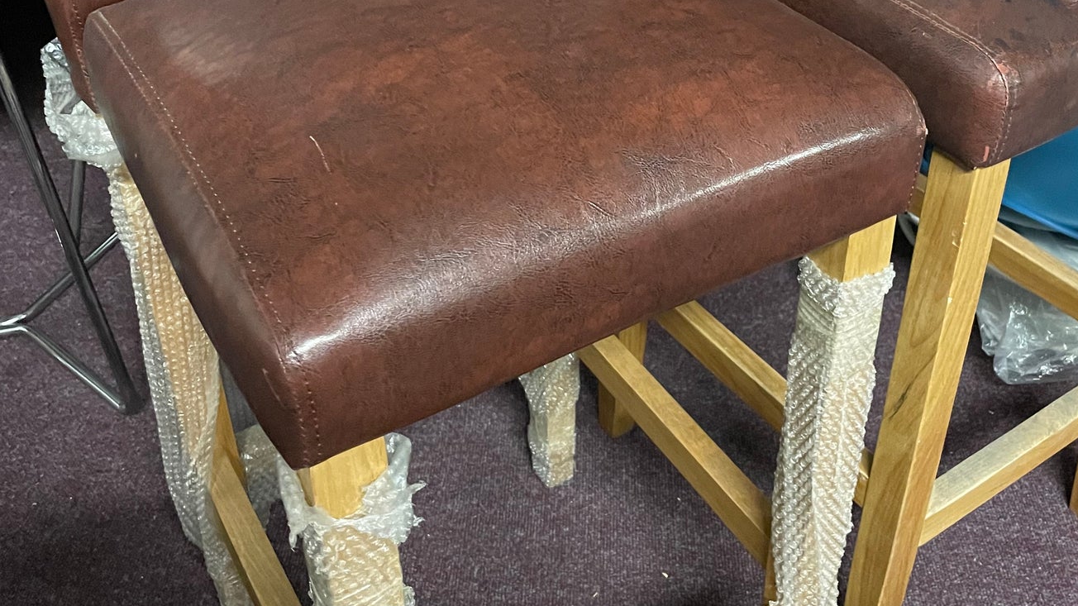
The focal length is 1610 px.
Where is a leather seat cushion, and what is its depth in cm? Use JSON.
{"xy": [479, 154], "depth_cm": 89.3}
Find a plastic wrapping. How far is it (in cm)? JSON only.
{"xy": [166, 351], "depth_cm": 116.9}
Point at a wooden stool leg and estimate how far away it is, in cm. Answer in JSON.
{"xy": [814, 489], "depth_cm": 111.3}
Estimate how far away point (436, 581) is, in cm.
137.8
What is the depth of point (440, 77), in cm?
93.9
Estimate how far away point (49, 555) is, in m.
1.408
